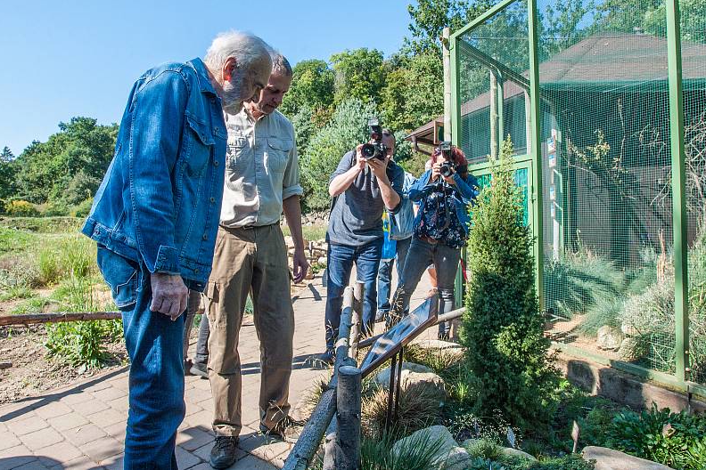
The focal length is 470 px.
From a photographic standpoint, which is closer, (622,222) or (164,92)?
(164,92)

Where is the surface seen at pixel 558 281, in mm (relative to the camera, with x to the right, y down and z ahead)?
(1842, 420, 4192)

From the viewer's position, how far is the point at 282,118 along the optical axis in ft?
9.53

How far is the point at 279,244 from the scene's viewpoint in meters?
2.76

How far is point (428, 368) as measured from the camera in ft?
11.6

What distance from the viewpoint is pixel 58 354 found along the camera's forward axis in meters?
4.43

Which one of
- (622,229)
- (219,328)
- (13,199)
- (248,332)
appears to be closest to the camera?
(219,328)

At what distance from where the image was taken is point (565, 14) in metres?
4.15

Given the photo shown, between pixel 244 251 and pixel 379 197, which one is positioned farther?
pixel 379 197

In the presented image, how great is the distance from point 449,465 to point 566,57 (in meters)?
3.59

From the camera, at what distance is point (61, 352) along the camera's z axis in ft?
14.5

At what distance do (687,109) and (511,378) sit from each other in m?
2.24

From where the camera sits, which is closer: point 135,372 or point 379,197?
point 135,372

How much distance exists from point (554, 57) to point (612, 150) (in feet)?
3.63

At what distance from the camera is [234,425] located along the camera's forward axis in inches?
99.0

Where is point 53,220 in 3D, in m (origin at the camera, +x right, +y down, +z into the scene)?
(-12.16, -0.60, 18.99)

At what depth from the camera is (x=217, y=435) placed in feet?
8.24

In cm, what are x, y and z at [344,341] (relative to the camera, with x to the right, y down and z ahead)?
(-4, 55, 244)

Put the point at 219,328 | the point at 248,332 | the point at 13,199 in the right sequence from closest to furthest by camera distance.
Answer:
the point at 219,328
the point at 248,332
the point at 13,199

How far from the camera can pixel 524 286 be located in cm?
287

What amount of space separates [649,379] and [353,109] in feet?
83.1

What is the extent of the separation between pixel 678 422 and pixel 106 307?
565 cm

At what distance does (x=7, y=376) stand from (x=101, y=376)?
889mm
